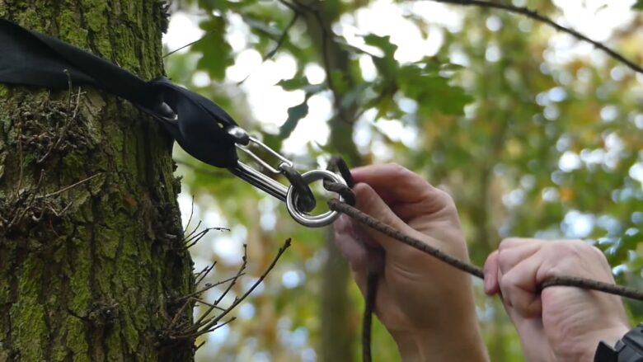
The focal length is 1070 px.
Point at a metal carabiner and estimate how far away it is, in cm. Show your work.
Pixel: (279, 187)
Edge pixels: (227, 133), (334, 220)
Span in pixels = √((334 − 227)² + (220 − 133)²) = 138 px
Real span ≈ 10.7 cm
Depth = focal length × real span / span in pixels = 1070 × 10.7 / 138 = 83.0 cm
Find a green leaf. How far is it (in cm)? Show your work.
Pixel: (214, 49)
Edge pixels: (213, 16), (215, 78)
Span in pixels = √((215 − 213)² + (78 − 16)²) = 62 px
Real span ≈ 7.4 cm
Depth = focal length × real span / span in pixels = 1070 × 7.4 / 62 = 127.7 cm
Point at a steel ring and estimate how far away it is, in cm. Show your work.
Pixel: (306, 216)
Edge pixels: (303, 225), (325, 170)
Span in pixels = √((325 − 303)² + (225 − 170)²) = 59 px
Real span ≈ 4.6 cm
Depth = focal length × real span / span in pixels = 1070 × 4.6 / 59 = 83.4 cm
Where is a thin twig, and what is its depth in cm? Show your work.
Pixel: (251, 288)
Edge pixels: (202, 333), (289, 238)
Span in pixels = √((289 − 202)² + (333 − 238)²) = 129 px
Real span ≈ 9.3 cm
Depth = focal length × real span / span in pixels = 1070 × 9.3 / 129 = 77.1 cm
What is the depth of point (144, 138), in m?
0.810
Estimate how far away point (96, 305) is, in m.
0.724
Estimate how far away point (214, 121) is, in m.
0.805
